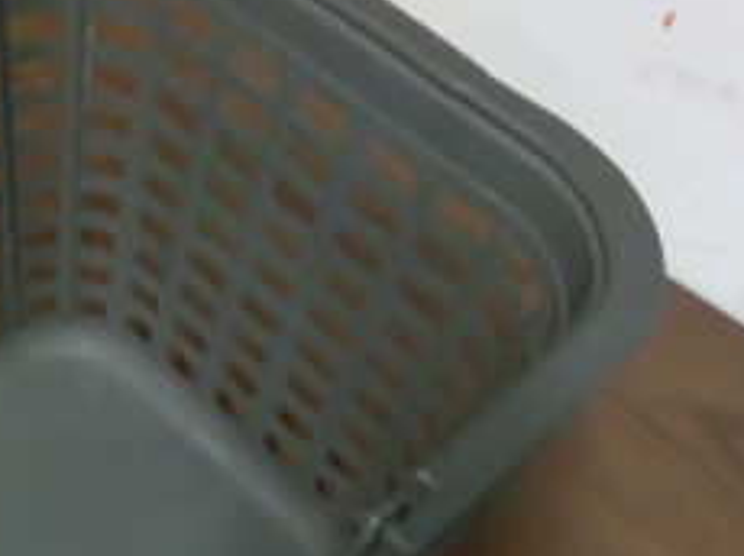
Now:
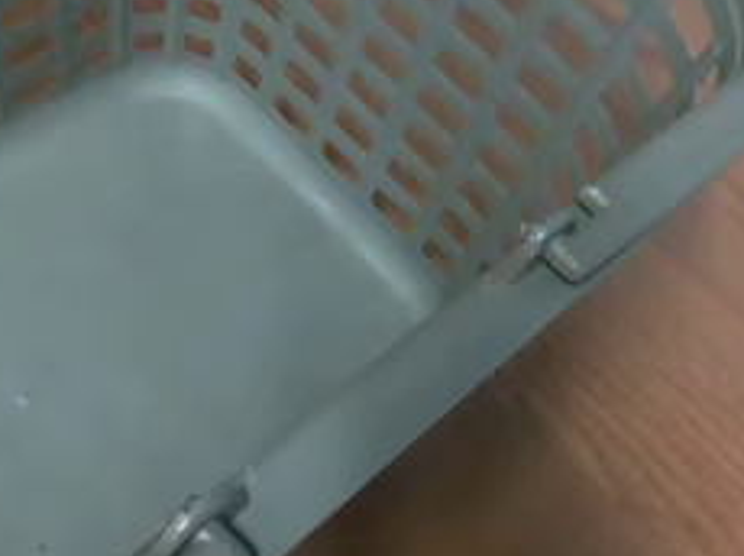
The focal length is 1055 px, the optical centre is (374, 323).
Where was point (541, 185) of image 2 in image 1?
[414, 427]
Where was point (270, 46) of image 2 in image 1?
[157, 304]
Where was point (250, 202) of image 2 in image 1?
[146, 451]
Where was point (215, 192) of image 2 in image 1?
[111, 444]
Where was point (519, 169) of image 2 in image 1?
[393, 411]
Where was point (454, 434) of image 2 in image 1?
out of view
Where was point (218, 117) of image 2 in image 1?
[112, 371]
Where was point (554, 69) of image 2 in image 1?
[414, 322]
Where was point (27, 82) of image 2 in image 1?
out of view
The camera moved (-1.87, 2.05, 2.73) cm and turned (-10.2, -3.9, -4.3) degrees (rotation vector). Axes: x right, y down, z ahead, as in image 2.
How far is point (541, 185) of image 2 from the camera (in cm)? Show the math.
Match in image 1: (414, 427)
Lens distortion: small
Corrected for the turn = (414, 427) rotated by (10.2, 3.9, 4.3) degrees = (485, 244)
Parallax in y = 244 − 185 = 59 px
Pixels from centre = 244 − 323 = -79 px
Depth = (focal length × move down − pixels from centre × move ahead) ÷ parallax = (1055 × 2.05 − (-79) × 2.73) ÷ 59 = (2162.75 − (-215.67)) ÷ 59 = 2378.42 ÷ 59 = 40.3 cm
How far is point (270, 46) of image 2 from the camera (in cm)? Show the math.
Match in image 1: (157, 304)
Lens distortion: small
Corrected for the turn = (157, 304) rotated by (10.2, 3.9, 4.3) degrees = (237, 101)
Parallax in y = 101 − 46 = 55 px
Pixels from centre = 101 − 323 = -222 px
Depth = (focal length × move down − pixels from centre × move ahead) ÷ parallax = (1055 × 2.05 − (-222) × 2.73) ÷ 55 = (2162.75 − (-606.06)) ÷ 55 = 2768.81 ÷ 55 = 50.3 cm
